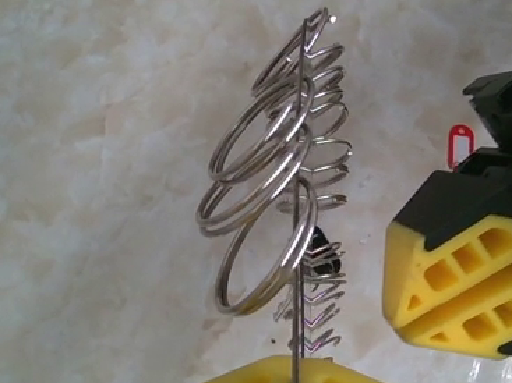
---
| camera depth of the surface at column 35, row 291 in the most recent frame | 447 millimeters |
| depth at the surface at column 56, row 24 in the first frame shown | 532 millimeters |
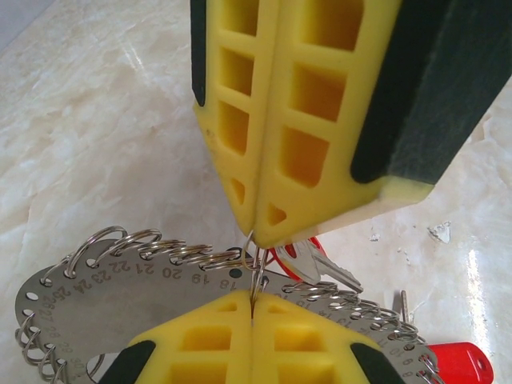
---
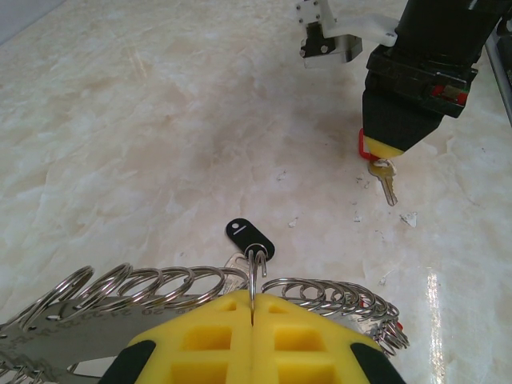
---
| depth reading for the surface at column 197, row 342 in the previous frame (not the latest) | 73 millimeters |
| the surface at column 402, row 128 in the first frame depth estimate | 489 millimeters |
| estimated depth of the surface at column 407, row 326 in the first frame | 206 millimeters |
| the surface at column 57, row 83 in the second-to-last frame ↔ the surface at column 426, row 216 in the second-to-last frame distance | 450 millimeters |
